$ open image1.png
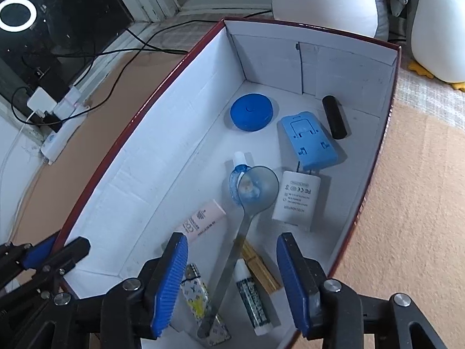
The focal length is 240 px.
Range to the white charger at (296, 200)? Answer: Approximately 20.3 cm.
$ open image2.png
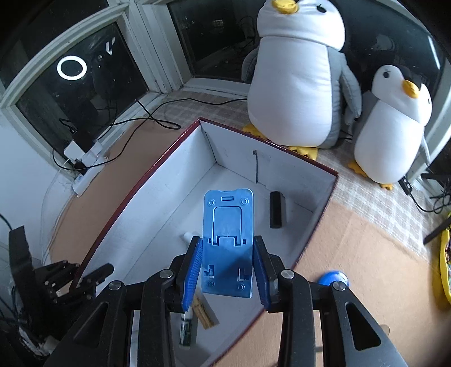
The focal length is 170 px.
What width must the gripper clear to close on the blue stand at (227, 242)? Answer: Approximately 3.4 cm.
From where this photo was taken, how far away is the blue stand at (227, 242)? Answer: Approximately 11.5 cm.
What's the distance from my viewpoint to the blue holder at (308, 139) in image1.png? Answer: Approximately 23.3 cm.
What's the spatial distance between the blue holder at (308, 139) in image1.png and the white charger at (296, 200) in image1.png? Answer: Approximately 6.8 cm.
